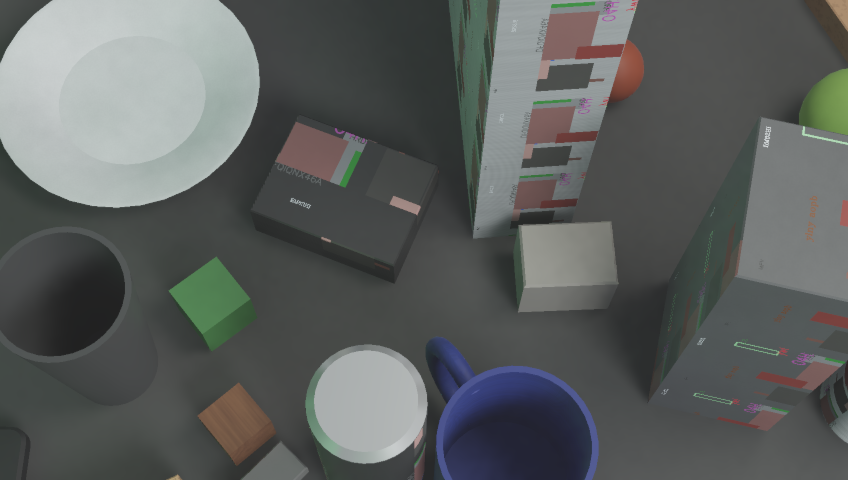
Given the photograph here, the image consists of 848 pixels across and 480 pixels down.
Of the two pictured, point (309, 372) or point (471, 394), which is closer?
point (471, 394)

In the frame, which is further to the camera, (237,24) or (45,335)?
(237,24)

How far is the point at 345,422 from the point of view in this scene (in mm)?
520

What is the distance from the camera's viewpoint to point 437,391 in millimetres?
663

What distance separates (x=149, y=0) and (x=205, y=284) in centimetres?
19.9

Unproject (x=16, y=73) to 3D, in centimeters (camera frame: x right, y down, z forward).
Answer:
(-24.2, -9.9, 71.9)

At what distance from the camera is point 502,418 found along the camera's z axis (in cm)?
64.6

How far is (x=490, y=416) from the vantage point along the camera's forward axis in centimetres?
63.9

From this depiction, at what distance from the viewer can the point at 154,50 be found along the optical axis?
2.426ft

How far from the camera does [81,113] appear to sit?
0.723 meters

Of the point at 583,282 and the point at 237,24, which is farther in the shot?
the point at 237,24

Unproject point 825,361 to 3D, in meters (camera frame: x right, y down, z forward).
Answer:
(0.179, 0.054, 0.541)

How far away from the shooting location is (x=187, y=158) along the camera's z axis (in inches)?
27.72

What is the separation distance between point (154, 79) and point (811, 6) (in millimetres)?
407

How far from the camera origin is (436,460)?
1.848ft

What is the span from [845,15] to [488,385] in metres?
0.341

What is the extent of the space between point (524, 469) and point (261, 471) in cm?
13.9

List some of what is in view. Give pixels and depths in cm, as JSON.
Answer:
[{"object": "cube", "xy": [237, 424], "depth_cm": 62.8}, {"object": "block", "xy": [213, 303], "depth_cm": 64.8}]
